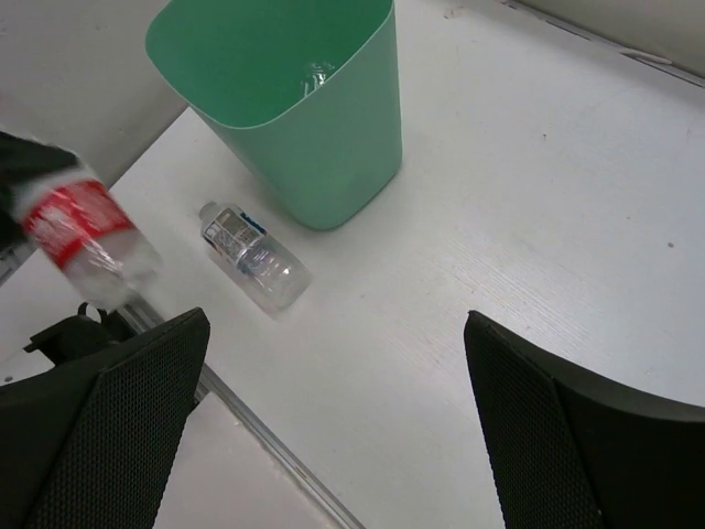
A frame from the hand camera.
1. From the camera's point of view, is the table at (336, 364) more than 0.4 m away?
Yep.
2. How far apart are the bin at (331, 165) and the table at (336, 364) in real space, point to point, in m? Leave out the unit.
0.243
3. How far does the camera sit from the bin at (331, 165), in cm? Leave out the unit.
46.0
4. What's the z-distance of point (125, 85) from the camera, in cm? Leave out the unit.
67.6
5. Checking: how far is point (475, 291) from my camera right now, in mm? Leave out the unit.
535
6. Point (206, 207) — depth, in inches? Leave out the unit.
23.7
